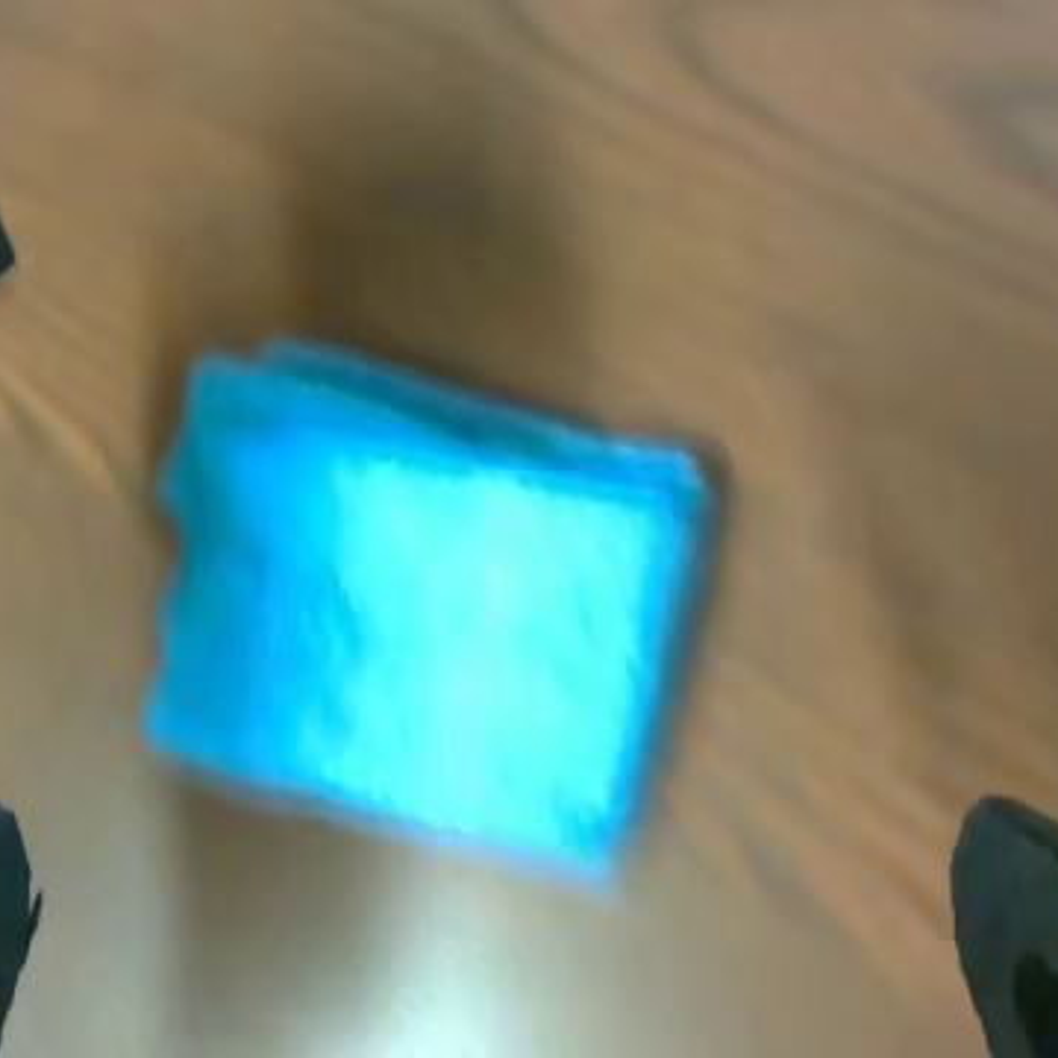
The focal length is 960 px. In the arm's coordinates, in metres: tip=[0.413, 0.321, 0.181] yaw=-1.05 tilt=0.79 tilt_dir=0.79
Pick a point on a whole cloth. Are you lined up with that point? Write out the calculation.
Whole cloth: pixel (430, 648)
Where the gripper would land, going straight down: (652, 856)
Gap right in the picture: about -0.054 m
Gap up in the picture: about 0.055 m
Picture right, in the arm's axes = (cos(yaw), sin(yaw)) = (cos(-1.05), sin(-1.05)) = (0.498, -0.867)
Picture up, in the arm's axes = (-sin(yaw), cos(yaw)) = (0.867, 0.498)
Move = gap right * picture right + gap up * picture up = -0.054 * (0.498, -0.867) + 0.055 * (0.867, 0.498) = (0.021, 0.074) m
Goal = tip + move = (0.413, 0.321) + (0.021, 0.074) = (0.434, 0.395) m
Length of the move = sqrt(0.021^2 + 0.074^2) = 0.077 m
Lined up (within 0.02 m)? 0.077 >= 0.02, so no
